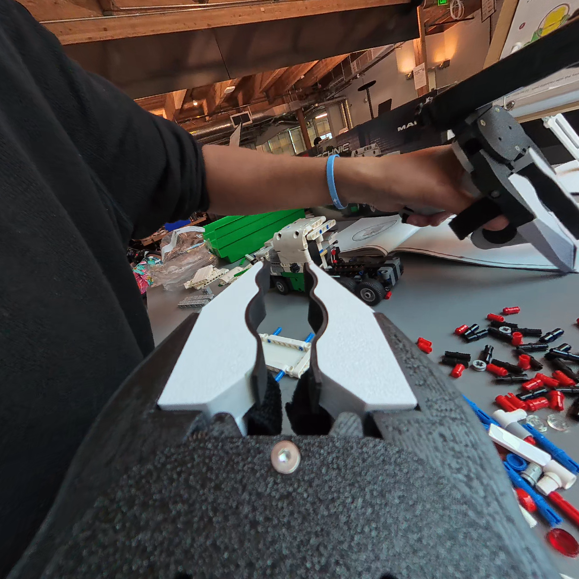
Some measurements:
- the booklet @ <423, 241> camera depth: 340 millimeters.
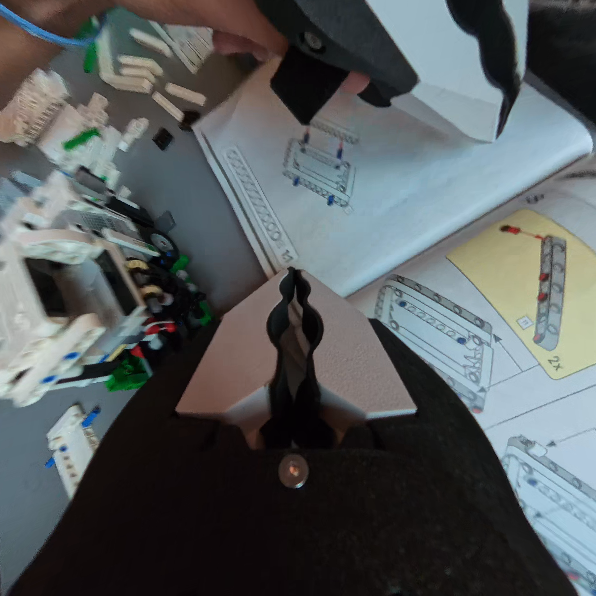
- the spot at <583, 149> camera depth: 120 millimeters.
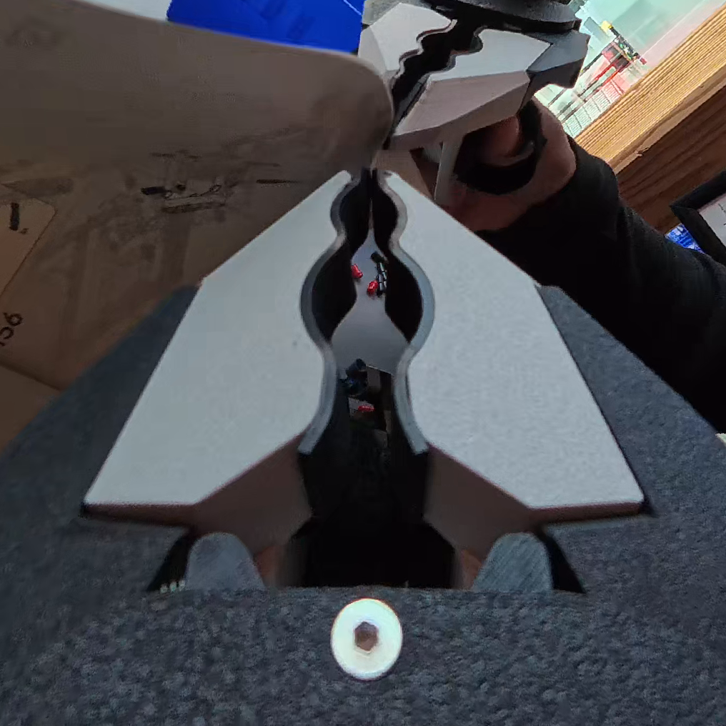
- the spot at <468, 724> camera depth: 52 millimeters.
